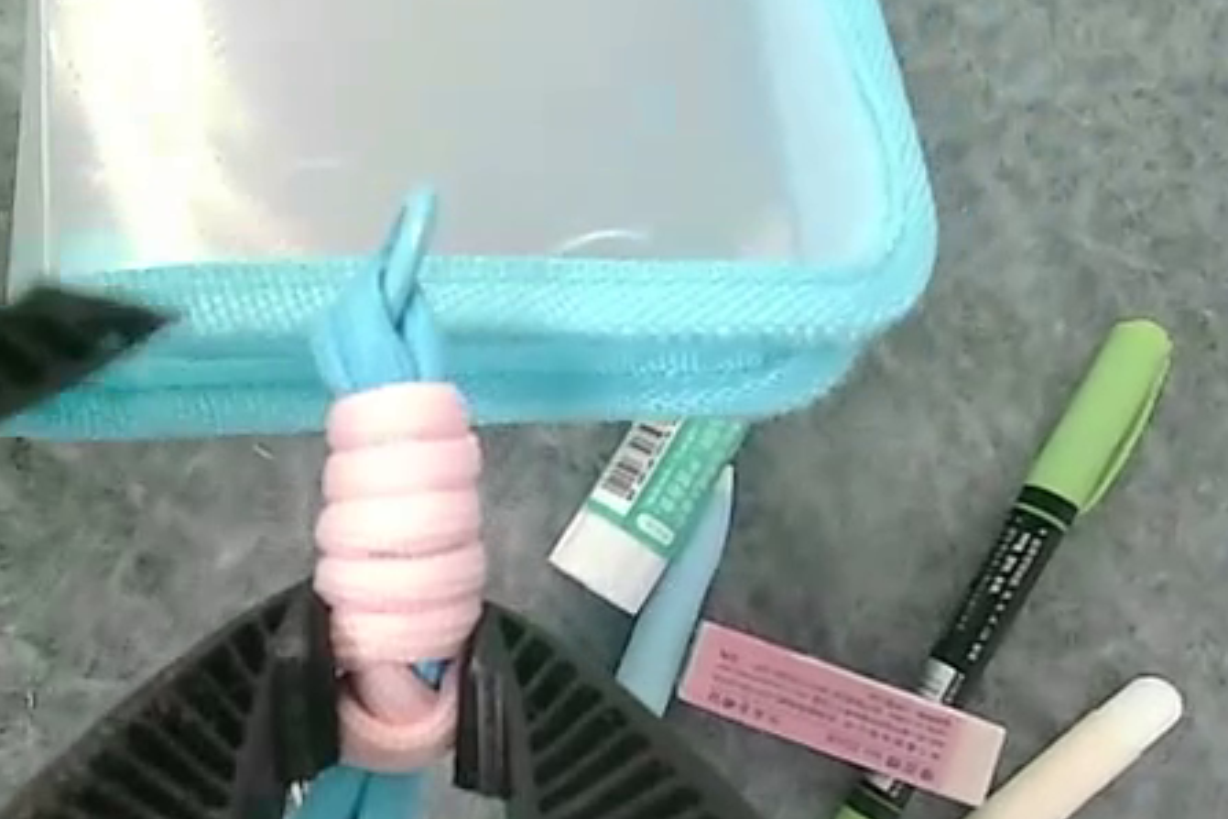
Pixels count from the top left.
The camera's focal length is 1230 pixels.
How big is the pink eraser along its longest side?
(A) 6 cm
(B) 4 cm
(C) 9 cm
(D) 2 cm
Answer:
(A) 6 cm
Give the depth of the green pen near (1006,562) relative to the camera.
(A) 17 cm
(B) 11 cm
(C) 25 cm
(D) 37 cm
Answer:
(C) 25 cm
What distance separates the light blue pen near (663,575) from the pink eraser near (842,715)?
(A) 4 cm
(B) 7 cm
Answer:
(A) 4 cm
